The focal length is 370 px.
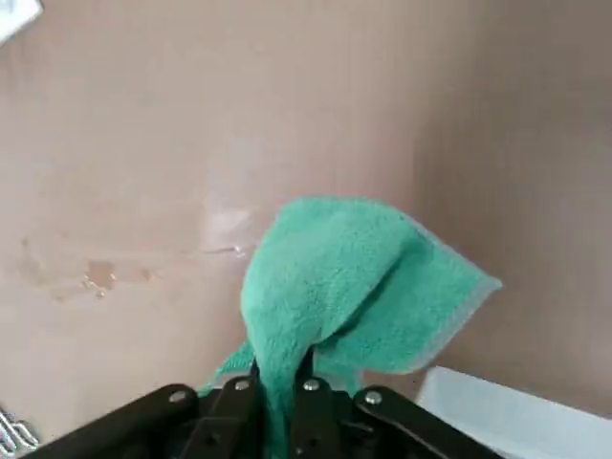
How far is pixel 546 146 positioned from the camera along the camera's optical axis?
0.962ft

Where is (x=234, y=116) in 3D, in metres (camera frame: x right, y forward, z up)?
(-0.067, 0.339, 0.109)

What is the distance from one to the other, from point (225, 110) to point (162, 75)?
69 mm

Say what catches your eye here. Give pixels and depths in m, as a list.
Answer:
- counter (144, 142): 0.366 m

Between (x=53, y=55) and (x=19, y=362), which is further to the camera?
(x=19, y=362)

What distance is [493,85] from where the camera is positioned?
0.289 metres

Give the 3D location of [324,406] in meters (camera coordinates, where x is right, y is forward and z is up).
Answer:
(0.004, 0.095, -0.044)

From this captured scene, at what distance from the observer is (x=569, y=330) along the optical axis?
1.085ft

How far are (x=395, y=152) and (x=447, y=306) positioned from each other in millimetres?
187

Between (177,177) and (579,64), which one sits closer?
(579,64)

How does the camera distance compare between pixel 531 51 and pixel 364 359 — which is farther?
pixel 531 51

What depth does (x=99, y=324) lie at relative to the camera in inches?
17.62

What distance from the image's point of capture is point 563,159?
293mm

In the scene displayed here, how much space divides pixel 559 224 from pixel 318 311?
0.265 m

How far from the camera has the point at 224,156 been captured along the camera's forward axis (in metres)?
0.353

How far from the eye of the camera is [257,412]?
108 millimetres

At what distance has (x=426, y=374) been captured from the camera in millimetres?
371

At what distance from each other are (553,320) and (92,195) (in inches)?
18.63
